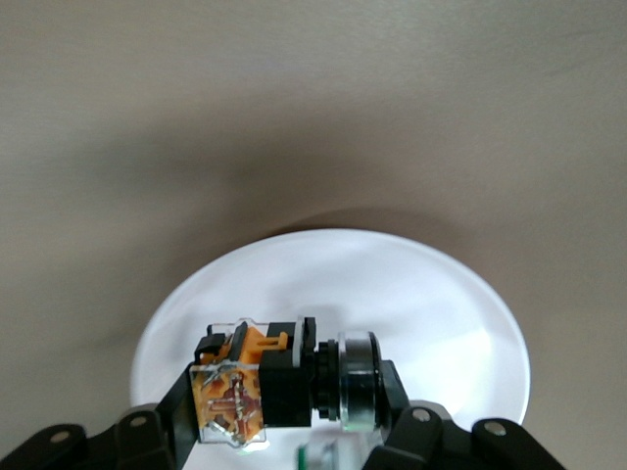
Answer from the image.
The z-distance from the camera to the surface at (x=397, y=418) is 11.5cm.
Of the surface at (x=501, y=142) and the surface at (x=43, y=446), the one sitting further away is the surface at (x=501, y=142).
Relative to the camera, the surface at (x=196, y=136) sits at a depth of 15.3cm.
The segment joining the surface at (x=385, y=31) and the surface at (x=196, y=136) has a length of 8.3cm.
